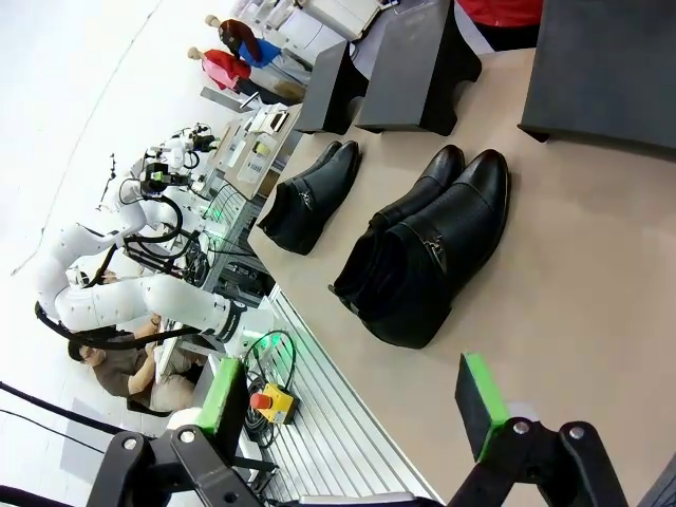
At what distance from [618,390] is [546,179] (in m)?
0.25

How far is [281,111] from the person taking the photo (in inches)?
80.61

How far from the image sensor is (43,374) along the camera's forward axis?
7.693 feet

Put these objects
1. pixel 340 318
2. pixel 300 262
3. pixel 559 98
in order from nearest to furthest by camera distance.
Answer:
pixel 559 98 → pixel 340 318 → pixel 300 262

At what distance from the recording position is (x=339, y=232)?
73.9cm

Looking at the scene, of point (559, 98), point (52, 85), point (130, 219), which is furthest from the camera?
point (52, 85)

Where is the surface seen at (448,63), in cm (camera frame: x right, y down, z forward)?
(16.9, -31.5, 54.2)

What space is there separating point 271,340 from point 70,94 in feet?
12.49

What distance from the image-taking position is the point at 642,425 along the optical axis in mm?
220

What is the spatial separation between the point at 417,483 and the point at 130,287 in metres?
0.80

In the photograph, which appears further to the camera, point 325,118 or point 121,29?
point 121,29

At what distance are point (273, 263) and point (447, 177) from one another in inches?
22.37

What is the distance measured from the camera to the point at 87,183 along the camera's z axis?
3.36 metres

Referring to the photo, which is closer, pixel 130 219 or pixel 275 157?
pixel 130 219

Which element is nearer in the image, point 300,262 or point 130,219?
point 300,262

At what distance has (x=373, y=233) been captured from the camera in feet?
1.62

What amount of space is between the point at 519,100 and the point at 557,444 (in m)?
0.51

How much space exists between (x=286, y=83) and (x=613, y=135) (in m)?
4.36

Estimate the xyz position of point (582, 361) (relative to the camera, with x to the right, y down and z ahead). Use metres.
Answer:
(0.216, 0.091, 0.291)

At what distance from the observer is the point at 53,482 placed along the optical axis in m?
1.68

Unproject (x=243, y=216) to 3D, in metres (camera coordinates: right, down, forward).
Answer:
(-0.512, -0.232, 1.924)

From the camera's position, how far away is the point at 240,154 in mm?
2374

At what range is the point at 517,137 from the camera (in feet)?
1.50
